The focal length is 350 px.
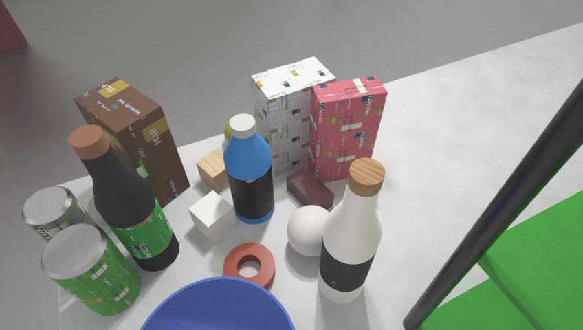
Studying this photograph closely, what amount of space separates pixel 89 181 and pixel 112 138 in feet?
0.616

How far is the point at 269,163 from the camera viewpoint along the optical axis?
1.501 feet

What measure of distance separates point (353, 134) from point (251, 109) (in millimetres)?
1335

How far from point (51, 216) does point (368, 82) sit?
413 mm

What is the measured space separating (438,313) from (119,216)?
15.52 inches

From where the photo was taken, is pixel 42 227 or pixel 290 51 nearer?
pixel 42 227

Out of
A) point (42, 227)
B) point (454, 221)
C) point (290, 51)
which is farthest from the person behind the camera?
point (290, 51)

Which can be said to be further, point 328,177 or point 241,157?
point 328,177

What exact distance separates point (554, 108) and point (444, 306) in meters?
0.510

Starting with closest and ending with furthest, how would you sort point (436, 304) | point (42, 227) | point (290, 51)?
point (436, 304)
point (42, 227)
point (290, 51)

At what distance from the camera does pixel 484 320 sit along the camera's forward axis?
43.1 cm

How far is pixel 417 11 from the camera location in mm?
2465

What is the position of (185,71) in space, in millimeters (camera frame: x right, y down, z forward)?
(-601, -531, 2004)

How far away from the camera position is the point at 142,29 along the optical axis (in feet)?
7.614

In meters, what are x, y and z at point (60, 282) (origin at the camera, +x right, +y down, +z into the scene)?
(-0.238, 0.121, 0.361)

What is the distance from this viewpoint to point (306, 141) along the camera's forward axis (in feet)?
1.841

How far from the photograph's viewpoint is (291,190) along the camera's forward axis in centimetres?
56.0

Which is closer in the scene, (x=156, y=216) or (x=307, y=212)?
(x=156, y=216)

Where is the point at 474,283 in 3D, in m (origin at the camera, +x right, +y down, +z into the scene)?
(0.244, 0.158, 0.469)

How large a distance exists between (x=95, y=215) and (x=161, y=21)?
7.289ft

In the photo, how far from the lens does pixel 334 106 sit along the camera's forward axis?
18.03 inches

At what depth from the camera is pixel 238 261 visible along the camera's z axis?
0.473m

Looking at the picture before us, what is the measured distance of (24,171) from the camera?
152.7 cm
